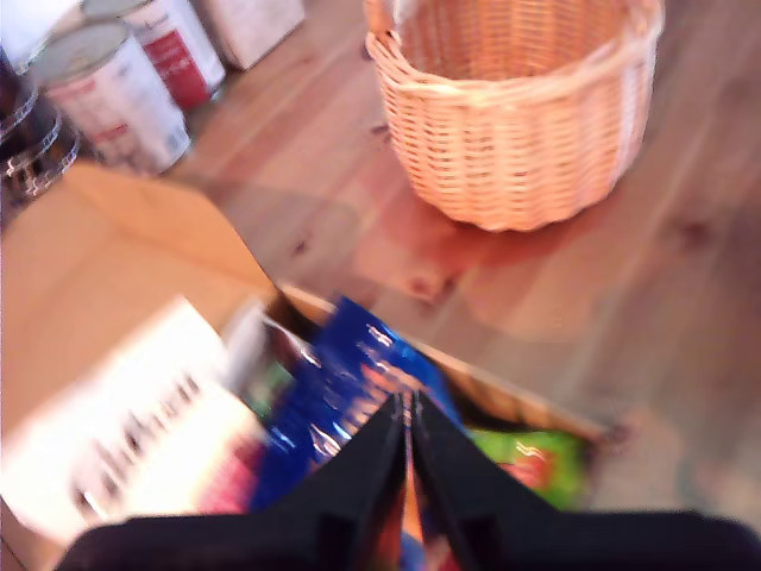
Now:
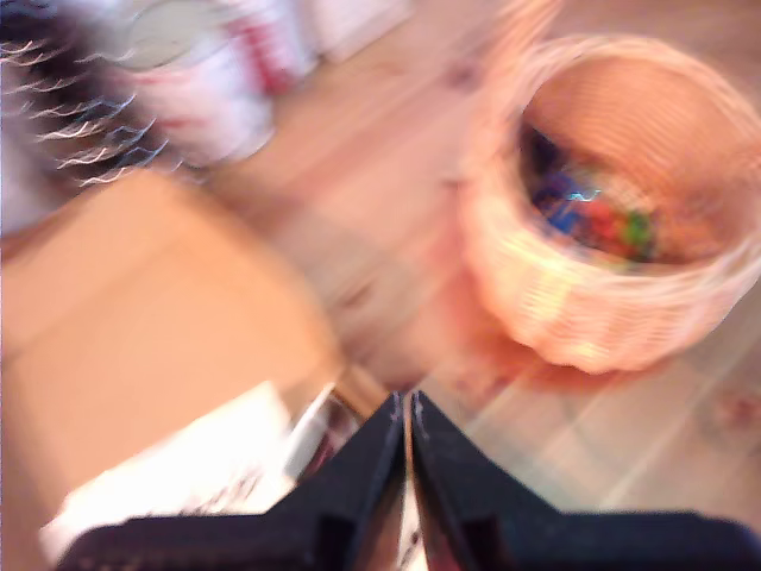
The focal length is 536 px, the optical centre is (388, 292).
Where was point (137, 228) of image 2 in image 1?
[73, 226]
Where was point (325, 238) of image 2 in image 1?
[264, 204]
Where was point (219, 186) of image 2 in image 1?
hidden
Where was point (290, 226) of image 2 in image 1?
[229, 204]
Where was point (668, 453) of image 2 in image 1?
[634, 285]
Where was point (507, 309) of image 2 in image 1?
[440, 193]
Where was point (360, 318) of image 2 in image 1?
[311, 259]
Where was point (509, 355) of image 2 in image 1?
[458, 251]
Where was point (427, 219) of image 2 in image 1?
[357, 162]
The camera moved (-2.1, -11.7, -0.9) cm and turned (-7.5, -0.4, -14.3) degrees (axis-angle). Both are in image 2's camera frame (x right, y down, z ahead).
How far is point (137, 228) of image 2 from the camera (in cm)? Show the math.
Match in image 1: (73, 226)
Lens distortion: small
Corrected for the turn = (73, 226) rotated by (7.5, 0.4, 14.3) degrees = (103, 76)
Disparity in y = 76 − 228 = -152 px
Pixels from centre = 76 − 292 = -216 px
Depth = (focal length × move down − pixels from centre × move ahead) ÷ disparity = (536 × (-11.7) − (-216) × (-0.9)) ÷ (-152) = (-6271.2 − 194.4) ÷ (-152) = -6465.6 ÷ (-152) = 42.5 cm
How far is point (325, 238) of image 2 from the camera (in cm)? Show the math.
Match in image 1: (264, 204)
Lens distortion: small
Corrected for the turn = (264, 204) rotated by (7.5, 0.4, 14.3) degrees = (299, 102)
Disparity in y = 102 − 238 = -136 px
Pixels from centre = 102 − 292 = -190 px
Depth = (focal length × move down − pixels from centre × move ahead) ÷ disparity = (536 × (-11.7) − (-190) × (-0.9)) ÷ (-136) = (-6271.2 − 171) ÷ (-136) = -6442.2 ÷ (-136) = 47.4 cm
